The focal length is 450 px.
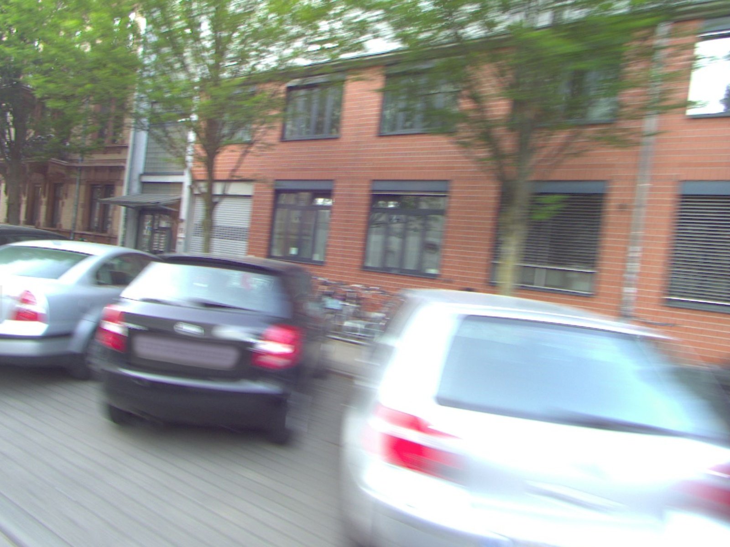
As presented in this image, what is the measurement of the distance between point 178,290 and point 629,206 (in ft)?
32.4

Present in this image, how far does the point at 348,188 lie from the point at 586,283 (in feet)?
22.4

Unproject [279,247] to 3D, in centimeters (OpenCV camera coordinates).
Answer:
(-291, -84, 1523)

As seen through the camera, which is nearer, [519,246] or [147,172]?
[519,246]

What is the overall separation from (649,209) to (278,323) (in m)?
9.47

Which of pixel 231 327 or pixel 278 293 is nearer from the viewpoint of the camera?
pixel 231 327

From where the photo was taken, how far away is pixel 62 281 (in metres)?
4.40

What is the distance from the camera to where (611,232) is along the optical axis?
10.2 metres

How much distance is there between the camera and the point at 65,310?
4.30 metres

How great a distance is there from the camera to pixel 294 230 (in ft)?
54.9

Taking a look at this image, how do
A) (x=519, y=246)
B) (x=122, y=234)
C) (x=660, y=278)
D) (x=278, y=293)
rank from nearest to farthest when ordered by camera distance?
(x=278, y=293) < (x=519, y=246) < (x=660, y=278) < (x=122, y=234)

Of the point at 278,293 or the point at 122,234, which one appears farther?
the point at 122,234

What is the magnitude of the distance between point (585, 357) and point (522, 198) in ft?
19.1

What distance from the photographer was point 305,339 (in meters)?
3.79

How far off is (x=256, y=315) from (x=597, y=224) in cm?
937

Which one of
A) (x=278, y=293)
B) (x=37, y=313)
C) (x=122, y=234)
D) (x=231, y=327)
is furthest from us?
(x=122, y=234)

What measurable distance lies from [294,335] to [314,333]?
34.6 inches

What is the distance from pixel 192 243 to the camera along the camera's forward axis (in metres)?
16.8

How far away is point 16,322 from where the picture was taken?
3.96 meters

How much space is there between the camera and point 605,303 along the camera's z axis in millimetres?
10123

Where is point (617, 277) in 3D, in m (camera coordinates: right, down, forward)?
(5.48, 0.10, 10.07)

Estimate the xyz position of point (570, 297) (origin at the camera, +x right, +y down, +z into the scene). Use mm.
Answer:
(4666, 538, 10447)

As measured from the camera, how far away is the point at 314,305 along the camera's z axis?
479cm
